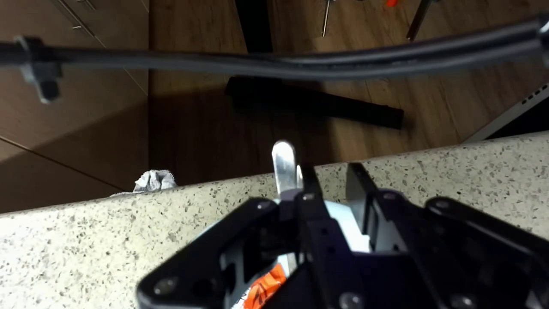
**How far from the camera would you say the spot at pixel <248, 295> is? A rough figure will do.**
240 millimeters.

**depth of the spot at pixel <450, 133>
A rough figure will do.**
That's 1157 millimeters.

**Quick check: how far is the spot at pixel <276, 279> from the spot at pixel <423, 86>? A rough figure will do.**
Around 1195 millimeters.

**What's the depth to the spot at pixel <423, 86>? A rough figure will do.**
That's 1228 millimeters.

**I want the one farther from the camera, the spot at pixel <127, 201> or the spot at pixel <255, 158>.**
My answer is the spot at pixel <255, 158>.

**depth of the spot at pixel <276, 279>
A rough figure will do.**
The depth is 246 millimeters.

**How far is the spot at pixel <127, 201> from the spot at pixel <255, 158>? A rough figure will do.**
My estimate is 893 millimeters.

